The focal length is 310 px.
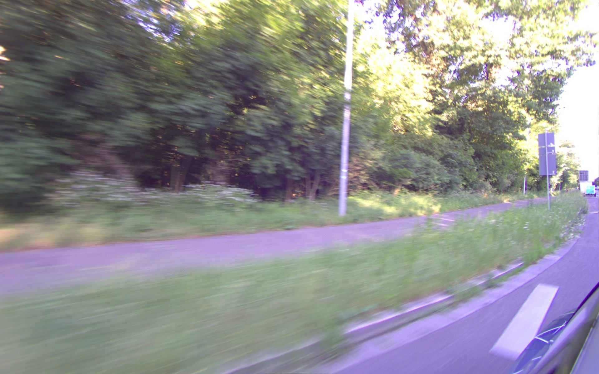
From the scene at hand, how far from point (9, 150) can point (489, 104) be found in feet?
92.0

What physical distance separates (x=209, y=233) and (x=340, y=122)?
18.9 feet

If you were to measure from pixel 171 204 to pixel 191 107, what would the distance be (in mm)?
2595

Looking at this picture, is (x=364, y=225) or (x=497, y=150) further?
(x=497, y=150)

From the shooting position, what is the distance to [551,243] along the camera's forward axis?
728 centimetres

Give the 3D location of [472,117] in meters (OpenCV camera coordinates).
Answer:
(14.00, -5.03, 24.52)

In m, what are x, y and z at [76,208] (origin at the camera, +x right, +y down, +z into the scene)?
(-4.77, 0.53, 6.75)

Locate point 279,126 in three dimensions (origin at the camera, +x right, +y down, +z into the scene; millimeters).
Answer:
(-454, -1604, 8970)

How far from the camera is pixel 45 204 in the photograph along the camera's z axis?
6876 millimetres

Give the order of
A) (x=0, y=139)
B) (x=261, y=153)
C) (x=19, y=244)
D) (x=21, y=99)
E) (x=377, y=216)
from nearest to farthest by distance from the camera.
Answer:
1. (x=19, y=244)
2. (x=21, y=99)
3. (x=0, y=139)
4. (x=261, y=153)
5. (x=377, y=216)

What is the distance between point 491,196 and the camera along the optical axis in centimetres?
2242

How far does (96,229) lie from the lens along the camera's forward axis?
5968 mm

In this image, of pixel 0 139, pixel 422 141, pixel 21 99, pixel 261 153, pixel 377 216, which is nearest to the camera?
pixel 21 99

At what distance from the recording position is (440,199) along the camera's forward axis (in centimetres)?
1658

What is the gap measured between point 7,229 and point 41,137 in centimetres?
224

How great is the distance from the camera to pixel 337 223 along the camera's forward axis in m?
9.29

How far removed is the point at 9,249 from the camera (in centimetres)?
506

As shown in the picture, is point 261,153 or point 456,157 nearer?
point 261,153

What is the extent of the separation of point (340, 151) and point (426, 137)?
39.9 feet

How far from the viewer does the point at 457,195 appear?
18776mm

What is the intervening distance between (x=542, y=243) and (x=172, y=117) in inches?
365

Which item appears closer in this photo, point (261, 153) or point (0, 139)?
point (0, 139)

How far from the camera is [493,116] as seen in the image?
23.4m
